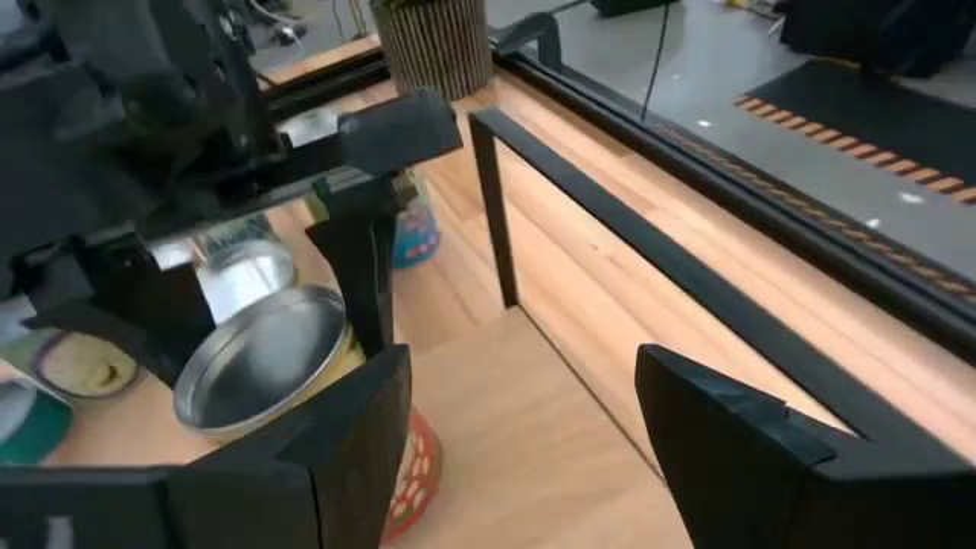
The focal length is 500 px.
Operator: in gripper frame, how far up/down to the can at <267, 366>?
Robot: down: 1.5 inches
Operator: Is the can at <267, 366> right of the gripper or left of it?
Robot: left
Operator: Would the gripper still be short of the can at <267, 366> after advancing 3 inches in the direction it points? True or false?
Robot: false
